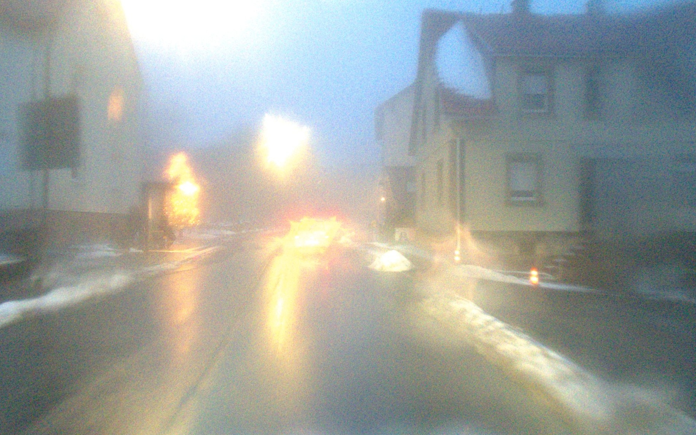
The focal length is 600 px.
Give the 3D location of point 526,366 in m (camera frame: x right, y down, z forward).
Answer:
(1.80, 1.43, 6.07)

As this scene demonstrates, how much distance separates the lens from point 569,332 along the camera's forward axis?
762 centimetres

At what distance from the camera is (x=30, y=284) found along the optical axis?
1300 centimetres

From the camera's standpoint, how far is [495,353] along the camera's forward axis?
21.8 ft

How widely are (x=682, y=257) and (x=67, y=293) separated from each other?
1810 cm

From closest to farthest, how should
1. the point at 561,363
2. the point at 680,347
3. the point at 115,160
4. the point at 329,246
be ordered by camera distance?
the point at 561,363
the point at 680,347
the point at 329,246
the point at 115,160

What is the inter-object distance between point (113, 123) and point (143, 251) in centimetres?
660

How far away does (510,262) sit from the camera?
63.8 feet

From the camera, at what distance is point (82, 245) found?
2326 cm

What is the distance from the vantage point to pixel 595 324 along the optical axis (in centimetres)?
834

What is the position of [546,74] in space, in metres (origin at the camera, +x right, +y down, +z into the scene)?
(6.50, -4.46, 19.60)

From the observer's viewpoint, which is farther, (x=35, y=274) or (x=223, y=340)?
(x=35, y=274)

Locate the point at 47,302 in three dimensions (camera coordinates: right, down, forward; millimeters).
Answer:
(-5005, 1337, 10052)

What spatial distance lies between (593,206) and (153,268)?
45.2 feet

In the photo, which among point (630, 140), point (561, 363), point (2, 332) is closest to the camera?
point (561, 363)

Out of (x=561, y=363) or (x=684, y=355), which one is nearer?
(x=561, y=363)

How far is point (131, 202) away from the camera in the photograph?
27.8 meters

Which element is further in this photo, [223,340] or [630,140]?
[630,140]

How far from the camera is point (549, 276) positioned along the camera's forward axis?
1699 centimetres

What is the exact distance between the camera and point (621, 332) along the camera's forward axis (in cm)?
762

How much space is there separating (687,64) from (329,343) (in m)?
17.8

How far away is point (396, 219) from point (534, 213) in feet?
34.4

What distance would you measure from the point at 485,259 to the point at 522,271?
1.22 meters
